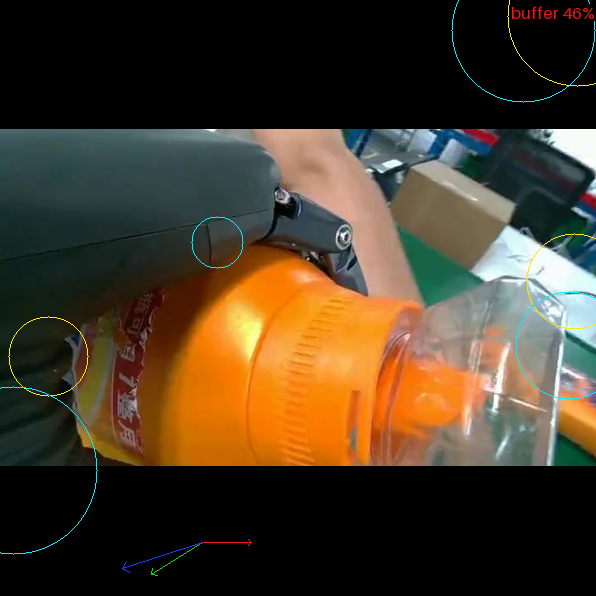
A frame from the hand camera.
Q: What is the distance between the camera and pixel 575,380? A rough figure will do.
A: 39 centimeters
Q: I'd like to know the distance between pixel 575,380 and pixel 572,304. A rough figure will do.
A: 40 centimeters
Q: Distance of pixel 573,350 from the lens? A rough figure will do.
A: 57 centimeters
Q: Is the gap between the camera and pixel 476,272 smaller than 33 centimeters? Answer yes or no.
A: No
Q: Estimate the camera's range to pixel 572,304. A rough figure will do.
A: 70 centimeters
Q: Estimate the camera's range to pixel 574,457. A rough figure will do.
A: 37 centimeters
